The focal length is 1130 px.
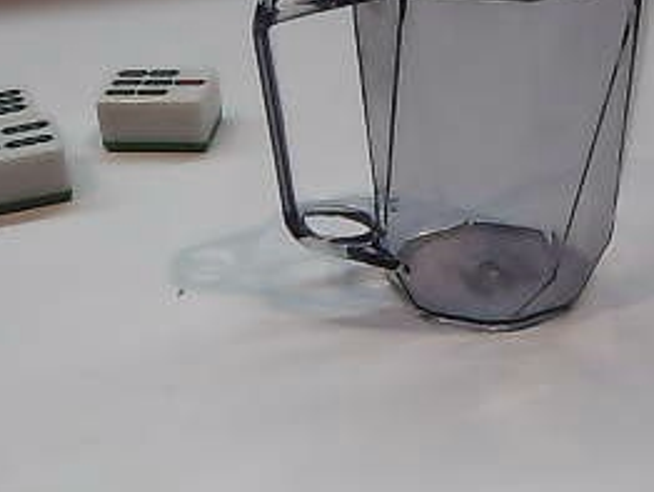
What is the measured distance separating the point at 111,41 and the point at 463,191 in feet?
0.987

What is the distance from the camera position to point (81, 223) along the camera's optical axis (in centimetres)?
41.8

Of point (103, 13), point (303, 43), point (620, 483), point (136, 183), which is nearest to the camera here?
point (620, 483)

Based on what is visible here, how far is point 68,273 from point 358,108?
0.157 metres

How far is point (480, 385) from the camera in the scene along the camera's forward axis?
32.5 cm

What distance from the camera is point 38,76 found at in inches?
21.26

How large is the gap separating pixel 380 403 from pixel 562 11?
113 millimetres

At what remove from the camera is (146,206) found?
1.399 ft

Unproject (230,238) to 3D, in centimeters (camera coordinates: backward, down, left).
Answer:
(-40.3, -0.3, 3.4)

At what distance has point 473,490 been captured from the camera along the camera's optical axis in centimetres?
28.8

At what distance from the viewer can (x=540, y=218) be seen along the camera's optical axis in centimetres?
32.7

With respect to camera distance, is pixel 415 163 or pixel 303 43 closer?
pixel 415 163

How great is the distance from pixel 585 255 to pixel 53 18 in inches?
14.14

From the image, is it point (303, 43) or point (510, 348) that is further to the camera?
point (303, 43)

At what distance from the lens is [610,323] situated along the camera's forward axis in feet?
1.138

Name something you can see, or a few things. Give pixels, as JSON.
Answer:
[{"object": "clear plastic mug", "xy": [495, 113]}]

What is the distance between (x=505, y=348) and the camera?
1.114ft

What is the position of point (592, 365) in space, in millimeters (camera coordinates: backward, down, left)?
(-330, 35, -76)
